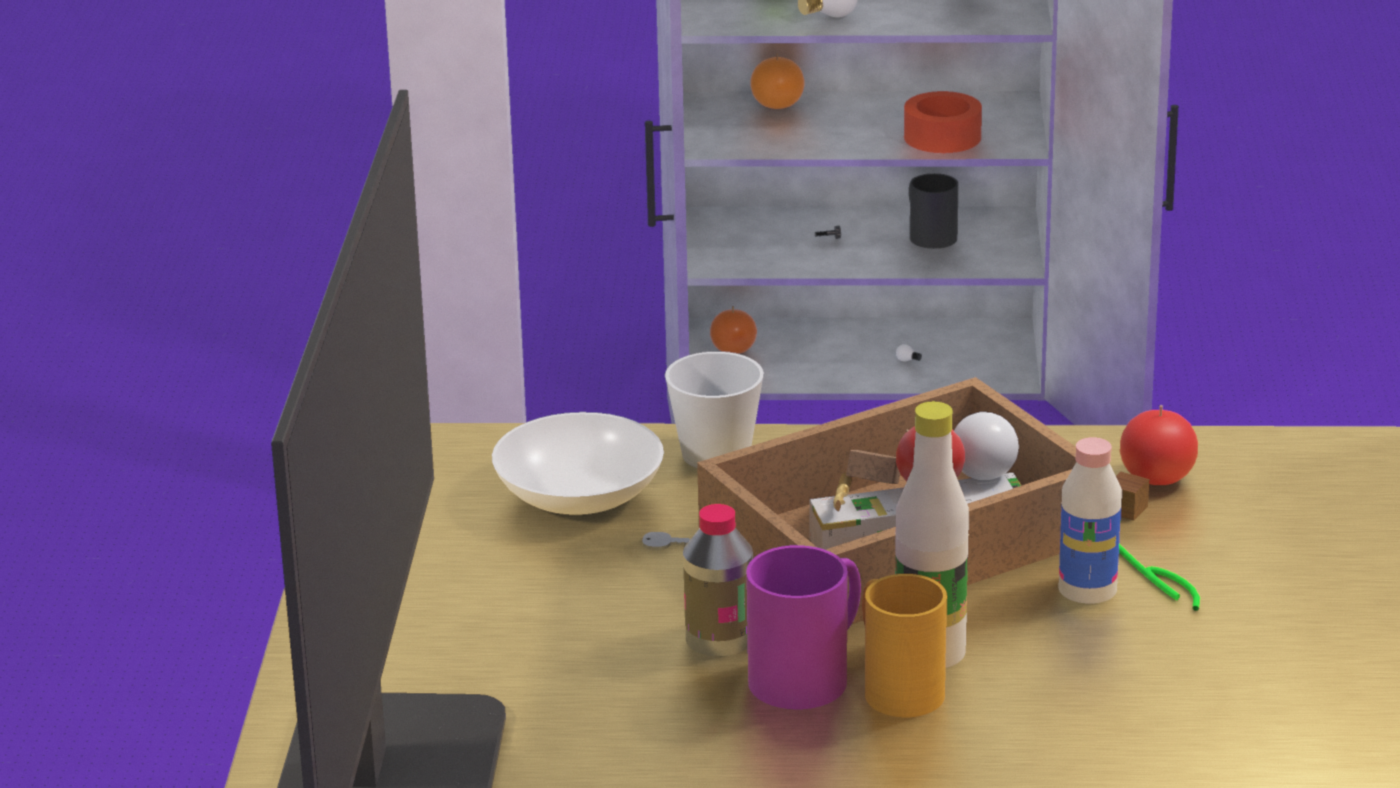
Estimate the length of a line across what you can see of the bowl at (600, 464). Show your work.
True size ≈ 15.2 cm
Opposite edges: (494, 464), (659, 464)
Size in the image = 659 - 494 = 165 px
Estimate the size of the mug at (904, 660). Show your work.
True size ≈ 11.7 cm
Opposite edges: (904, 574), (904, 716)
Size in the image = 716 - 574 = 142 px
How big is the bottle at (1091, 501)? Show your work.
True size ≈ 14.8 cm
Opposite edges: (1087, 602), (1094, 438)
Size in the image = √((1094 - 1087)² + (602 - 438)²) = 164 px
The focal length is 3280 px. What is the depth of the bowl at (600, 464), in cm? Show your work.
Distance = focal length · true size / size in the image = 3280 · 15.2 / 165 = 302.2 cm
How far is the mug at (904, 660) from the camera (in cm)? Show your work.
Distance = focal length · true size / size in the image = 3280 · 11.7 / 142 = 270.3 cm
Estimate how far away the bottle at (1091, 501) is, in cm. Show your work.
Distance = focal length · true size / size in the image = 3280 · 14.8 / 164 = 296.0 cm
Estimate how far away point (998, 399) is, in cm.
300.6
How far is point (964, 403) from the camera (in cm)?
303.6
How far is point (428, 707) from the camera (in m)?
2.694
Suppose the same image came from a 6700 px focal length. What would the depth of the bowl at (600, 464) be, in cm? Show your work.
Distance = focal length · true size / size in the image = 6700 · 15.2 / 165 = 617.2 cm
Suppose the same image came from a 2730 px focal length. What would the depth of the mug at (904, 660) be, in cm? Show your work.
Distance = focal length · true size / size in the image = 2730 · 11.7 / 142 = 224.9 cm
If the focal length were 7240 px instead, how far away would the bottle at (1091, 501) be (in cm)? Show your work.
Distance = focal length · true size / size in the image = 7240 · 14.8 / 164 = 653.4 cm
